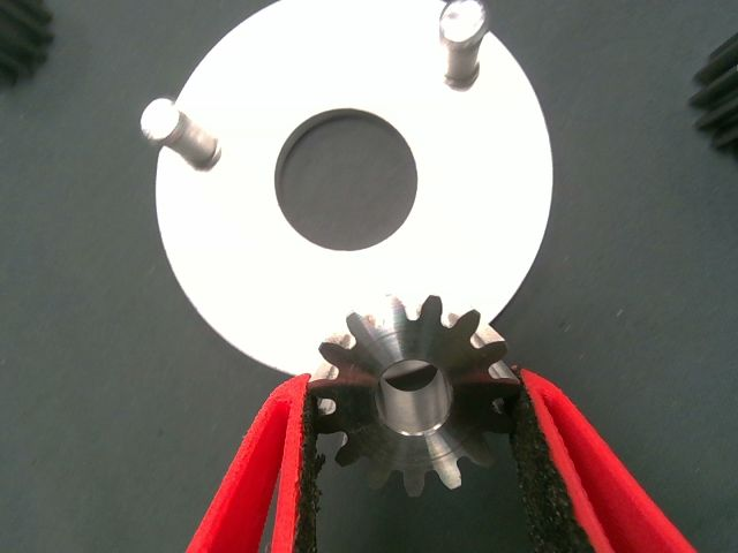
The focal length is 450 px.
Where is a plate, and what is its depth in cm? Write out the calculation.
Location: (231, 289)
Opposite edges: (158, 223), (543, 117)
Size in the image = sqrt((543 - 158)^2 + (223 - 117)^2) = 399 px
Actual size ≈ 13.3 cm
Depth = focal length * actual size / size in the image = 450 * 13.3 / 399 = 15.0 cm
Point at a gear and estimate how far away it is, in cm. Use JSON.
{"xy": [413, 391], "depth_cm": 9.9}
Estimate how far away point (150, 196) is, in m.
0.161
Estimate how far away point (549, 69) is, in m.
0.150
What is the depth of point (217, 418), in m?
0.156
